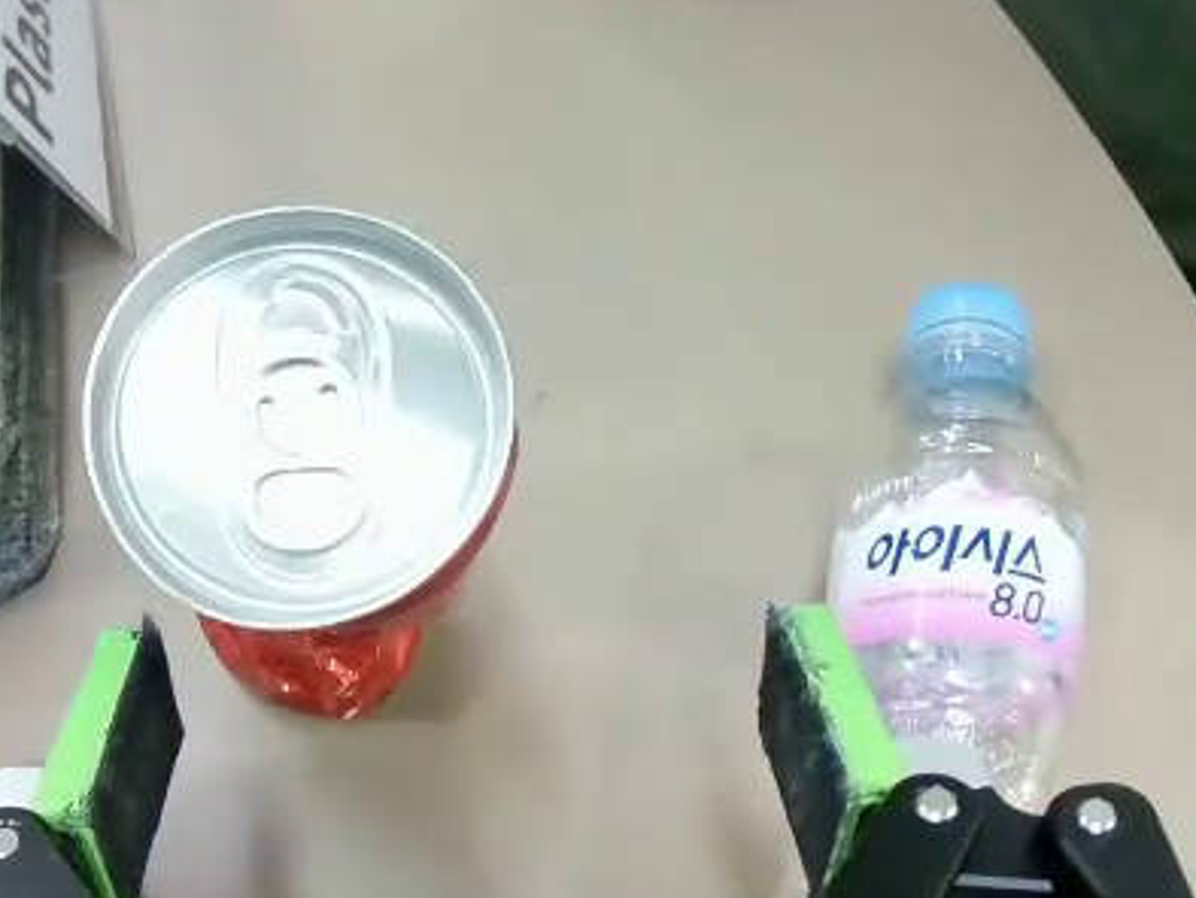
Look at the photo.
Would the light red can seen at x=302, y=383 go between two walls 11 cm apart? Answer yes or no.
Yes
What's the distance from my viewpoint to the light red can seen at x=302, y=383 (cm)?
12.9 cm
